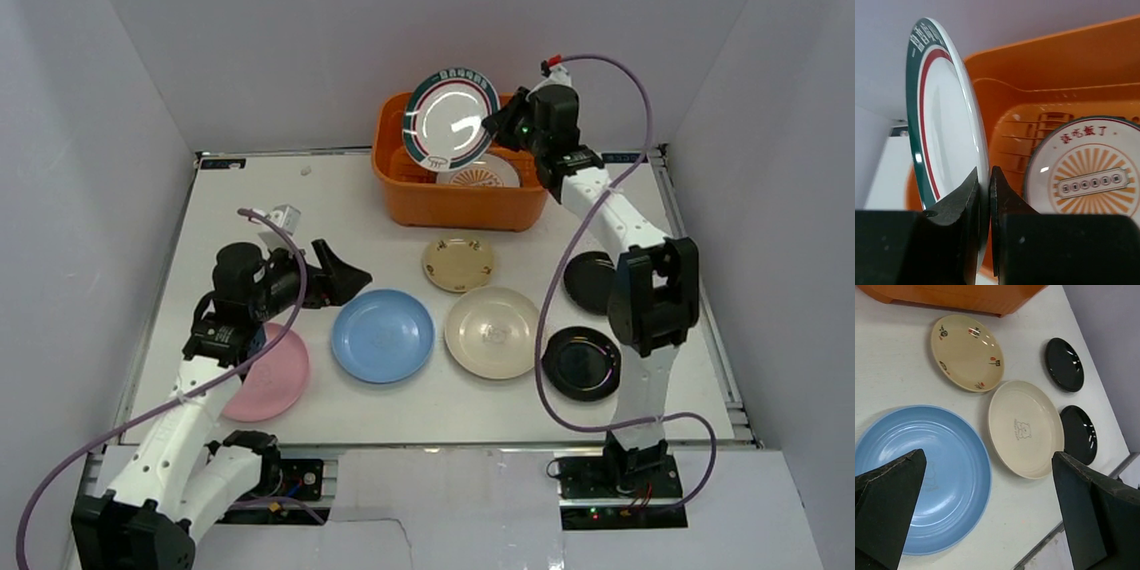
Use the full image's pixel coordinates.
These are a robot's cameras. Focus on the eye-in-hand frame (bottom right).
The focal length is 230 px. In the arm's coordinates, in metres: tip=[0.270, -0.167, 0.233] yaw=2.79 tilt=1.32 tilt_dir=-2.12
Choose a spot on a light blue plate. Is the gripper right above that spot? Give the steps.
Light blue plate: pixel (941, 463)
Spot straight below the gripper: (895, 487)
Gap right in the picture ≈ 0.060 m
Gap up in the picture ≈ 0.040 m
Picture right, in the arm's axes = (cos(yaw), sin(yaw)) = (cos(2.79), sin(2.79)) = (-0.939, 0.344)
Picture up, in the arm's axes = (-sin(yaw), cos(yaw)) = (-0.344, -0.939)
Move = gap right * picture right + gap up * picture up = 0.060 * (-0.939, 0.344) + 0.040 * (-0.344, -0.939) = (-0.070, -0.017) m
Goal = tip + move = (0.270, -0.167) + (-0.070, -0.017) = (0.200, -0.184) m
Length of the move = sqrt((-0.070)^2 + (-0.017)^2) = 0.072 m
Lined up (within 0.02 m)? 0.072 >= 0.02, so no
